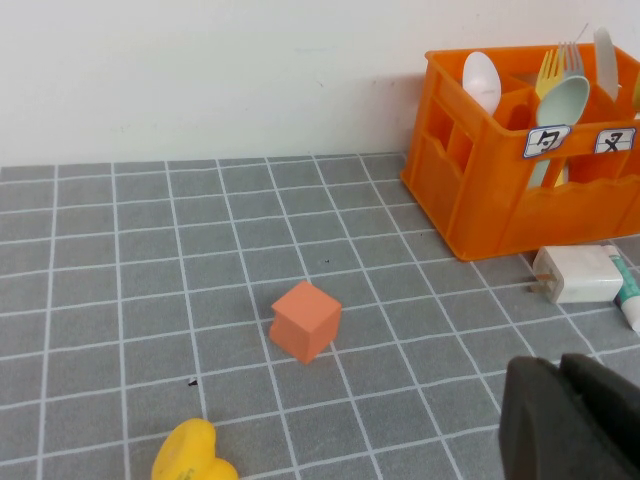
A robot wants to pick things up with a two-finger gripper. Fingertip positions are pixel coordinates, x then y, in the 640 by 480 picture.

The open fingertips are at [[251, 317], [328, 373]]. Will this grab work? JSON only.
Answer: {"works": true}

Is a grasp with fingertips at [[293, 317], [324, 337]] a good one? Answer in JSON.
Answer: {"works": false, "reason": "too_narrow"}

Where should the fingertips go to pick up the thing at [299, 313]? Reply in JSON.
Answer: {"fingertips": [[256, 331], [352, 334]]}

